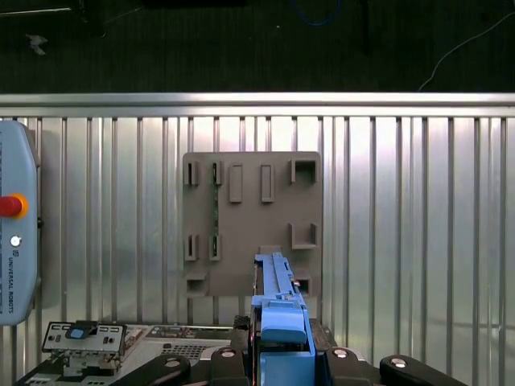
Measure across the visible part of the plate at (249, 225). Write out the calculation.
Physical size ~ 21.6 cm
Edge pixels: (249, 295), (251, 152)
Size in the image = sqrt((251 - 249)**2 + (295 - 152)**2) = 143 px
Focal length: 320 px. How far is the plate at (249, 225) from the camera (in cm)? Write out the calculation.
Depth = focal length * physical size / size in the image = 320 * 21.6 / 143 = 48.3 cm
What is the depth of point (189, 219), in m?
0.480
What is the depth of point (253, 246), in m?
0.478
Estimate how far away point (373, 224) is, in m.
0.488
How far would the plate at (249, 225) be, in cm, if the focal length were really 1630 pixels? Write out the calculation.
Depth = focal length * physical size / size in the image = 1630 * 21.6 / 143 = 246.2 cm
